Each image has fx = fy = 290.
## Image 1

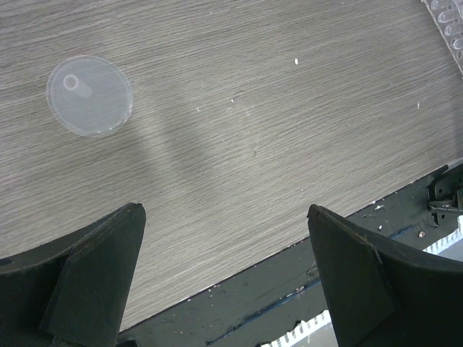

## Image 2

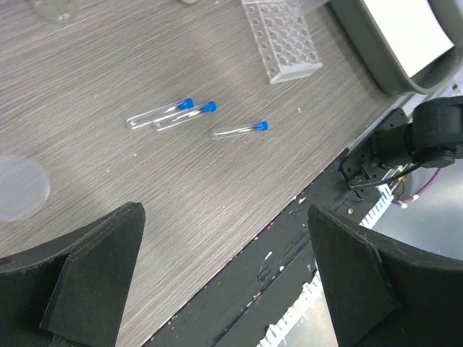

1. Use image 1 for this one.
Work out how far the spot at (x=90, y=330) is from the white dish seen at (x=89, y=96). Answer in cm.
19.0 cm
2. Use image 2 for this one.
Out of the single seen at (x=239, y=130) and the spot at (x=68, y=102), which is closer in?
the spot at (x=68, y=102)
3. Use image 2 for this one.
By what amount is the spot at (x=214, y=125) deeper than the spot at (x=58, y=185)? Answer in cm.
8.1 cm
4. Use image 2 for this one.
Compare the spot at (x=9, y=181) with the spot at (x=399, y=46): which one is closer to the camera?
the spot at (x=9, y=181)
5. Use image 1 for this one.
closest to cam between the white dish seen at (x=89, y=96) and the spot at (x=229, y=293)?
the white dish seen at (x=89, y=96)
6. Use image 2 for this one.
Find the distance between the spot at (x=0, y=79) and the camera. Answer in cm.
28.3 cm
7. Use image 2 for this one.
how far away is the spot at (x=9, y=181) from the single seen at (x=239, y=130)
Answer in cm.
26.3 cm
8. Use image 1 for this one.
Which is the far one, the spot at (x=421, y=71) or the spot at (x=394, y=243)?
the spot at (x=421, y=71)
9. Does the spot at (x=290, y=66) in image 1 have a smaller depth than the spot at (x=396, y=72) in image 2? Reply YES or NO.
YES
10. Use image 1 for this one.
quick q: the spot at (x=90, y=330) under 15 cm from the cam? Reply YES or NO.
YES
